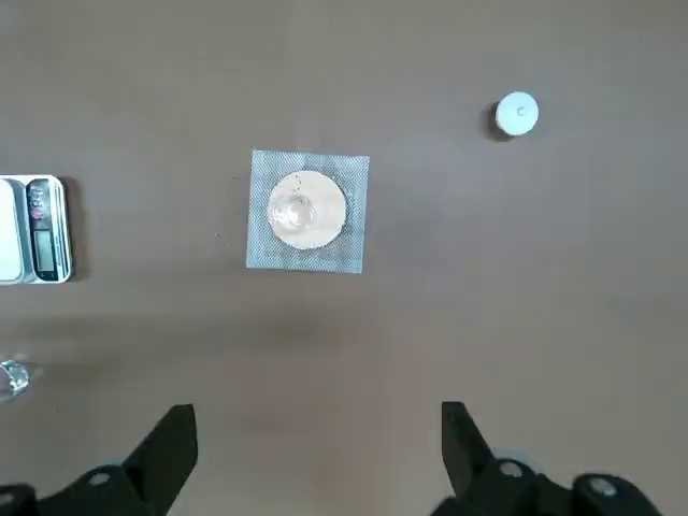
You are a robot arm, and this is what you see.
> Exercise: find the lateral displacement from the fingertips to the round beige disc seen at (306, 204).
3.3 cm to the left to line up with the round beige disc seen at (306, 204).
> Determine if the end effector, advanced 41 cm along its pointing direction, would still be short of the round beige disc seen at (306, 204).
No.
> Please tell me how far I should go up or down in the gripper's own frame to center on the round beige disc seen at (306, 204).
The gripper's vertical error to the round beige disc seen at (306, 204), expressed in its own frame, is 7.9 cm up.
